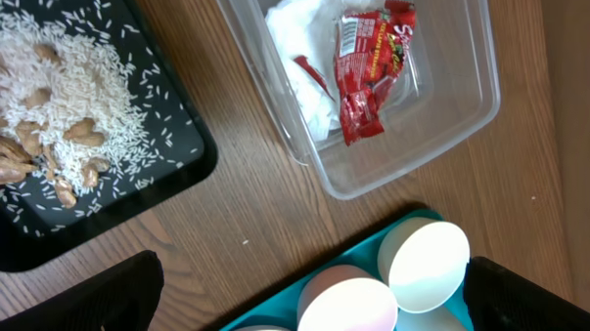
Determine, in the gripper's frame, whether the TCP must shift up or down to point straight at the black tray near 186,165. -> Down.
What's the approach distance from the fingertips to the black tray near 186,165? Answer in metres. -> Around 0.195 m.
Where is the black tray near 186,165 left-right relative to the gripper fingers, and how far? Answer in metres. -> 0.121 m left.
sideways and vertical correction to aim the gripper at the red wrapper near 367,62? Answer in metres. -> 0.050 m right, then 0.020 m up.
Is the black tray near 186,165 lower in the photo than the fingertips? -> No.
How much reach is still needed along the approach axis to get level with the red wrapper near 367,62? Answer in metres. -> Around 0.236 m.
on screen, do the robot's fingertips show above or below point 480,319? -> Above.
